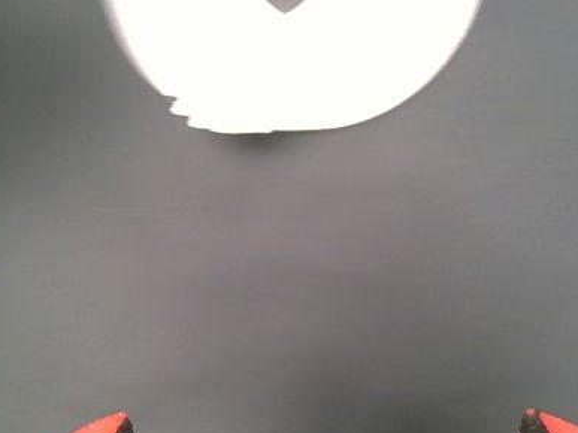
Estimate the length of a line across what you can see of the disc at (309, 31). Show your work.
Physical size: about 14.6 cm
Opposite edges: (114, 31), (468, 31)
Size in pixels = 468 - 114 = 354 px
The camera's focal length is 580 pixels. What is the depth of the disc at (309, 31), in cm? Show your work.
Distance from the camera = focal length * physical size / size in pixels = 580 * 14.6 / 354 = 23.9 cm
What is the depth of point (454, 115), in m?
0.234
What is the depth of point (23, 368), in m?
0.273
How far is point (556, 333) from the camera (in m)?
0.244
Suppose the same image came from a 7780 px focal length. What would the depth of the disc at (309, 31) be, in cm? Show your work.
Distance from the camera = focal length * physical size / size in pixels = 7780 * 14.6 / 354 = 320.9 cm
